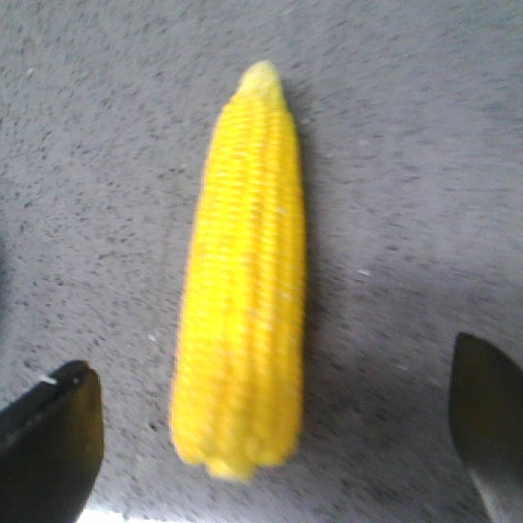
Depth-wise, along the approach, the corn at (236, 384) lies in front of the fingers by 2in.
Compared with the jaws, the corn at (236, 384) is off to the left.
